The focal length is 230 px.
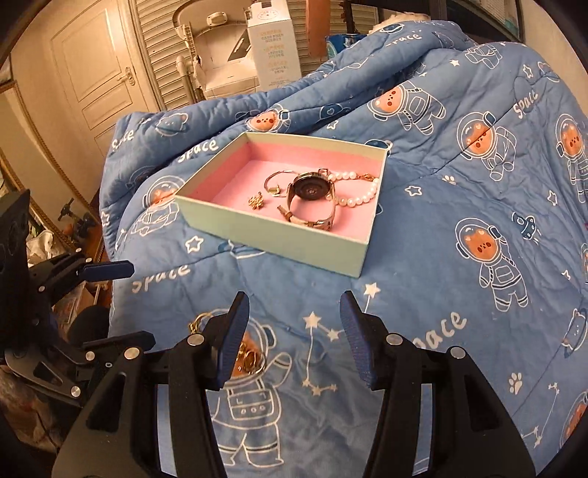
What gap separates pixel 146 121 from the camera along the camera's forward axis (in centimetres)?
29.1

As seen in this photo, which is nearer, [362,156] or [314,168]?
[362,156]

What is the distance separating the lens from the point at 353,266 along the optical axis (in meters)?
0.177

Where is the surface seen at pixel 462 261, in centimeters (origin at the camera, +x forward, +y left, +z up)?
(17.6, -16.6, -2.4)

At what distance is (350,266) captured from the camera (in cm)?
17.9

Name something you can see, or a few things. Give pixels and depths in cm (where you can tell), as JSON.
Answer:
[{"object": "box", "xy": [272, 235], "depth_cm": 19.1}, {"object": "pearl bracelet", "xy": [360, 191]}, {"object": "small gold charm", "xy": [255, 201], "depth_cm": 26.1}]

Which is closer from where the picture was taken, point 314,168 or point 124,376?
point 124,376

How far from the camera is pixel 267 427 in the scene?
0.113m

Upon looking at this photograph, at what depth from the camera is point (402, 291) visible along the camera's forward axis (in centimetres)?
17.0

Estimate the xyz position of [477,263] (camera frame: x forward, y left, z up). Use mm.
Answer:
(170, -184, -27)

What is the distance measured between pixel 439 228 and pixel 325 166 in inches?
6.51

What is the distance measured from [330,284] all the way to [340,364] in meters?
0.068

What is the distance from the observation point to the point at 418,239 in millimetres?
202

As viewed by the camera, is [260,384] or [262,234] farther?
[262,234]

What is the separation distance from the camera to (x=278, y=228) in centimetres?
18.1

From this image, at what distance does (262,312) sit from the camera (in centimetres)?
17.6

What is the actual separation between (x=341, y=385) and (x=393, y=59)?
1.412 ft

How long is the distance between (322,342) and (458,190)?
258 millimetres
